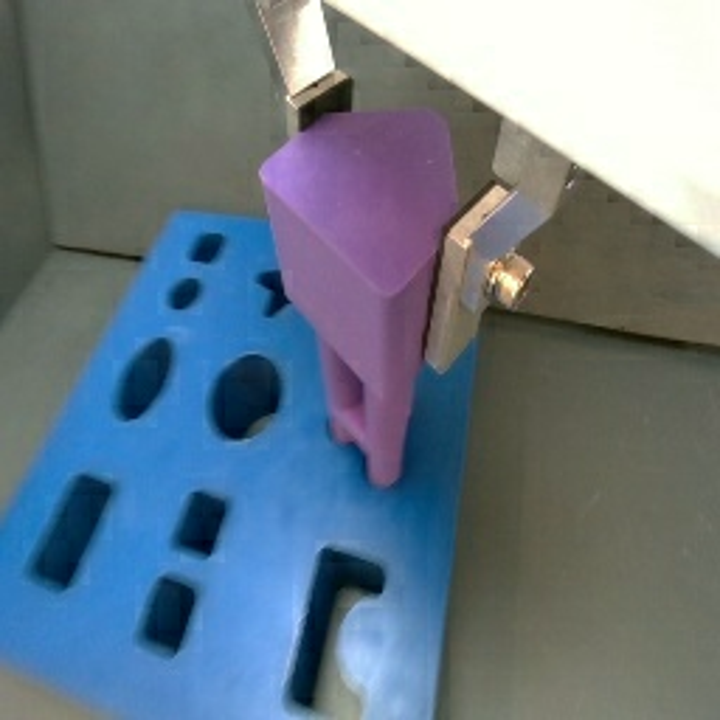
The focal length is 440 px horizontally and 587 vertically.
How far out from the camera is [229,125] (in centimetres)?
33.8

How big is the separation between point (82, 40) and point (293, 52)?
34.1 cm

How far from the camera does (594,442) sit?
0.257 m

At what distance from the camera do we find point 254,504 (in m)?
0.215

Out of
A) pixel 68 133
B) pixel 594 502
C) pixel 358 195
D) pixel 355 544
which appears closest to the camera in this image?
pixel 358 195

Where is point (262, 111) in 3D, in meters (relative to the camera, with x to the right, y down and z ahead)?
(-0.066, -0.142, 0.328)

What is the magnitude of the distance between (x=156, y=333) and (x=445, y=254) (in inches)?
8.52

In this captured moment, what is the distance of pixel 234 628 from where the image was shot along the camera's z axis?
18.9 cm

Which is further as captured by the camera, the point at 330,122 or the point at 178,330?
the point at 178,330

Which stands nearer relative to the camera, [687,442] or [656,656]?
[656,656]

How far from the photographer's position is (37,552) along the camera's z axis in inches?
8.57

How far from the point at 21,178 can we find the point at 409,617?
1.394ft

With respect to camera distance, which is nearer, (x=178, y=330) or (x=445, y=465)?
(x=445, y=465)

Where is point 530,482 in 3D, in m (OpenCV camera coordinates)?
(0.102, 0.052, 0.252)

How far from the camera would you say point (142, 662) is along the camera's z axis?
18.7cm

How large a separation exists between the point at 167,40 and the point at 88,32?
7.8 cm

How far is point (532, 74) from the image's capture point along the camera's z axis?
0.231ft

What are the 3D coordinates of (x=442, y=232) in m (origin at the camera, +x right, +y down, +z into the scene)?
(0.024, -0.026, 0.115)

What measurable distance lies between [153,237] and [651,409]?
0.382 metres

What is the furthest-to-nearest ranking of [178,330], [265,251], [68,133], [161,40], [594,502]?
[68,133] → [161,40] → [265,251] → [178,330] → [594,502]

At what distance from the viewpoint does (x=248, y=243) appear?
298 millimetres

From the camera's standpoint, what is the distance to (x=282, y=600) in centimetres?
19.2

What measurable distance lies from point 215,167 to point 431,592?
28.7cm
